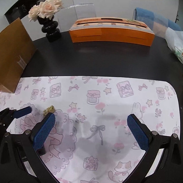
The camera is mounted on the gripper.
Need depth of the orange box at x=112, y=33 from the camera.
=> 259 millimetres.
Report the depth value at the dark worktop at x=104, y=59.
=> 254 millimetres.
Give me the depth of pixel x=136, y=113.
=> 174 millimetres.
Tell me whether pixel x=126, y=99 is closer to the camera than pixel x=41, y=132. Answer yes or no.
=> No.
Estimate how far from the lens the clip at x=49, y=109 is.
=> 194 millimetres.
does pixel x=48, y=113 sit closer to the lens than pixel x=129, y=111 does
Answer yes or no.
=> Yes.
